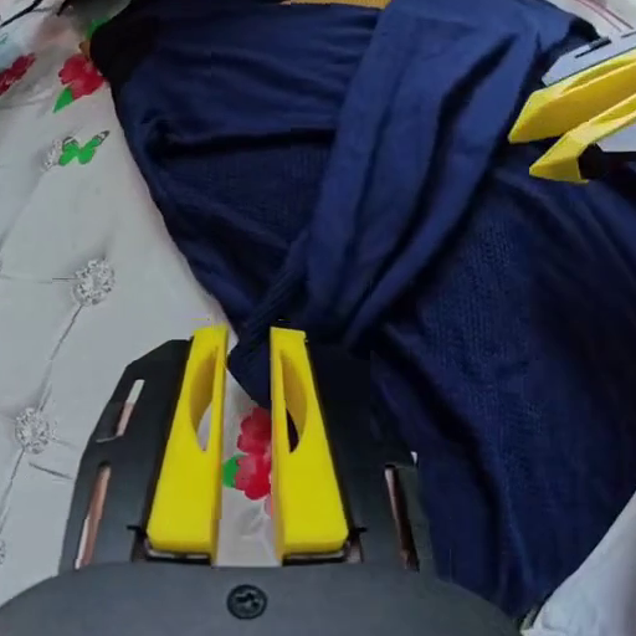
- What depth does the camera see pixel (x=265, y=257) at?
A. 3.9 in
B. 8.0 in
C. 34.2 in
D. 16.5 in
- B. 8.0 in
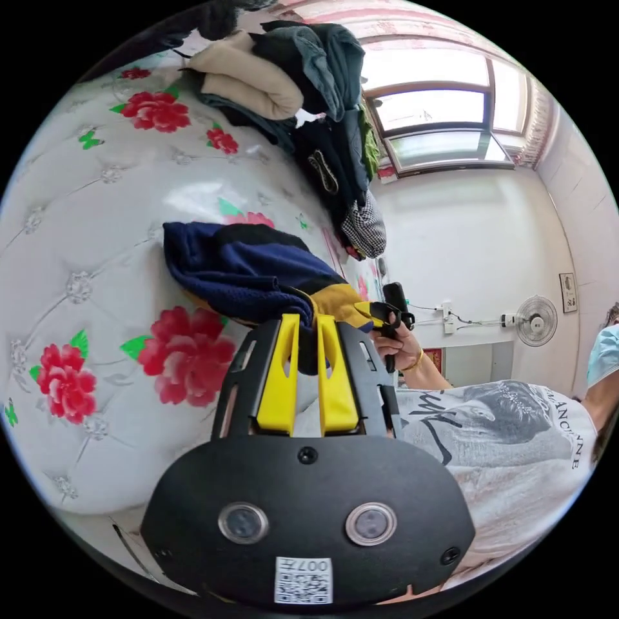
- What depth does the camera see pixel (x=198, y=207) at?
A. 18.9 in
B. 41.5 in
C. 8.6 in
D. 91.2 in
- C. 8.6 in
